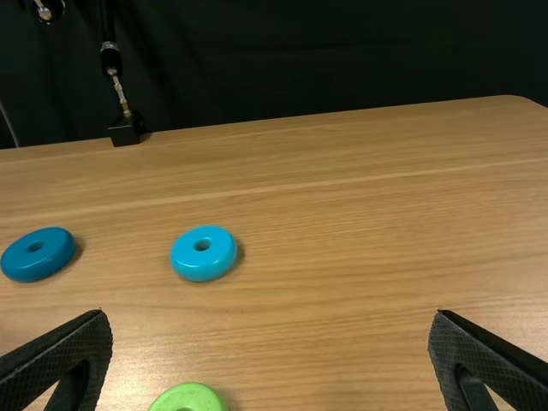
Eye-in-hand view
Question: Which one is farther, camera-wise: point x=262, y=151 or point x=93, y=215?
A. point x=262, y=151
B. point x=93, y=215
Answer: A.

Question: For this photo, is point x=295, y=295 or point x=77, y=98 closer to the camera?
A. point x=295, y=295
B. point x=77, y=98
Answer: A.

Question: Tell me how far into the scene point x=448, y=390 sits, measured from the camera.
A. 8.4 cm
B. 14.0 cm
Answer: A.

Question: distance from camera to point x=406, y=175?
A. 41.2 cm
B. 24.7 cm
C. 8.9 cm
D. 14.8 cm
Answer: A.

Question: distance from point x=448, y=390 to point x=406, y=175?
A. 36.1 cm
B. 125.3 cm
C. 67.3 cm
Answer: A.

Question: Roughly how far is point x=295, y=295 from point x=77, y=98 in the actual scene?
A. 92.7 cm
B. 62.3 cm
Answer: B.

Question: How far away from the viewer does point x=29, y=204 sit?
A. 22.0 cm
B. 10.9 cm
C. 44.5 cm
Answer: C.

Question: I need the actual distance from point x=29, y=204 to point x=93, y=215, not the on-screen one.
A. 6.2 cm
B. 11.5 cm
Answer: B.

